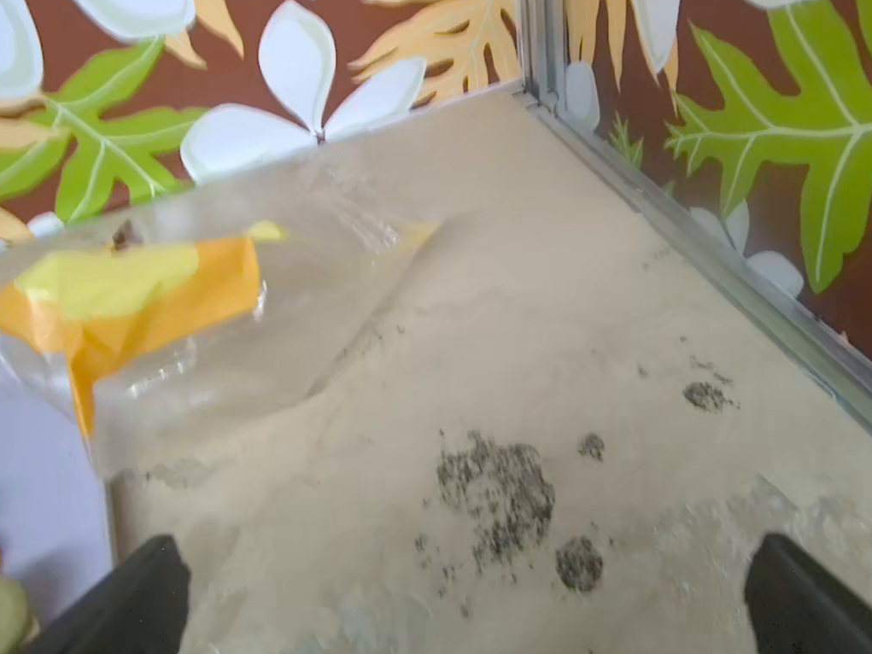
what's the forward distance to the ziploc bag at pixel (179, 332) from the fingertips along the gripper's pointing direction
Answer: About 129 millimetres
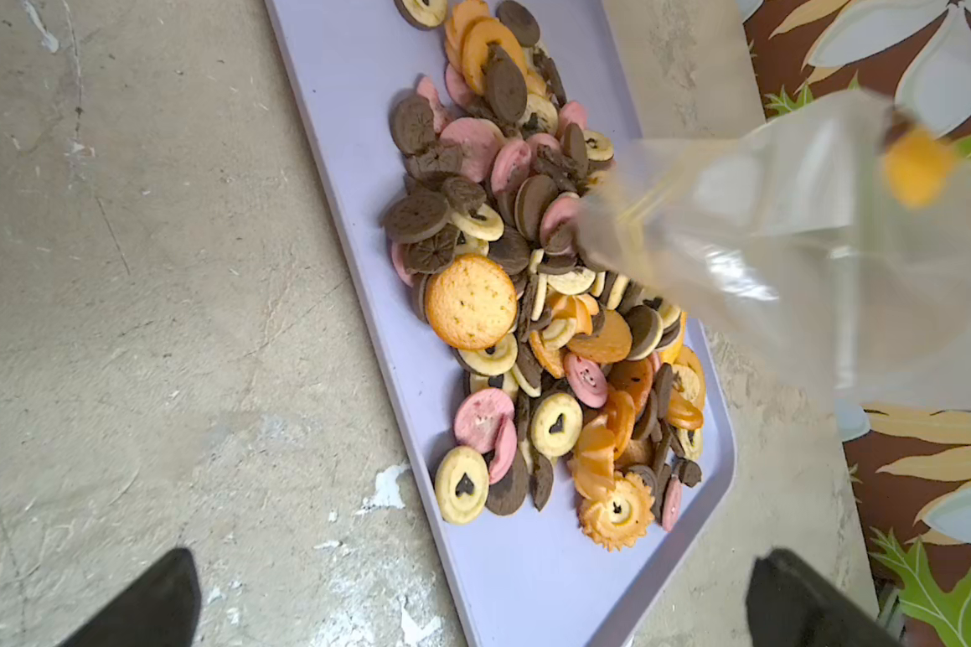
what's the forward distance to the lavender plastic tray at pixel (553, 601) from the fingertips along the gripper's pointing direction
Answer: About 120 millimetres
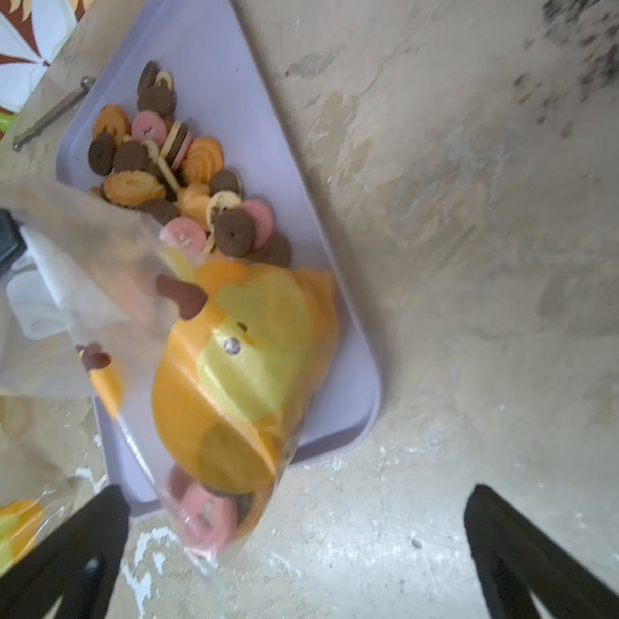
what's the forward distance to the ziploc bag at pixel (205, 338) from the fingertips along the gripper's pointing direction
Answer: About 57 millimetres
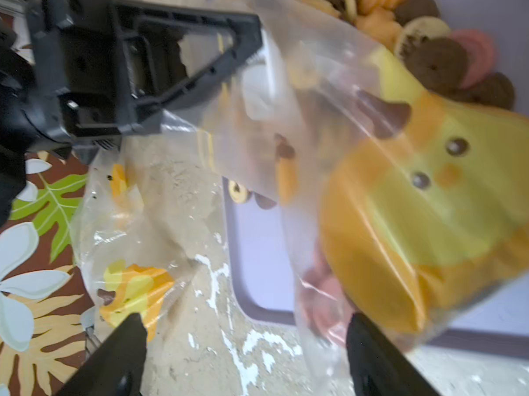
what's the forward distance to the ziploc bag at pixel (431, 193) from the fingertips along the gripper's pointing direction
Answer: About 40 millimetres
